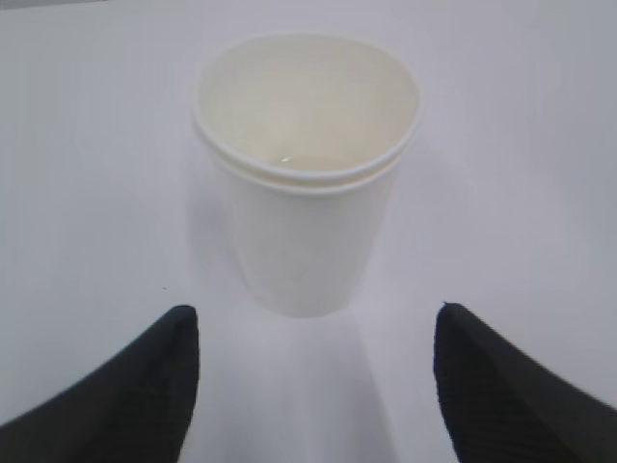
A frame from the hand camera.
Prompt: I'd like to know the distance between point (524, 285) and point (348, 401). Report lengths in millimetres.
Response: 91 mm

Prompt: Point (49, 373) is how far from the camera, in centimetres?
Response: 17.1 cm

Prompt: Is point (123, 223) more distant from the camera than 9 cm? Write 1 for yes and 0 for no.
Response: 1

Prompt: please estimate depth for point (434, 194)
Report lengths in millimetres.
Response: 237 mm

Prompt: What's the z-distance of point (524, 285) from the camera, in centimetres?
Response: 20.0 cm

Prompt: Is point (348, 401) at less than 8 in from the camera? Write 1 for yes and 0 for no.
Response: 1

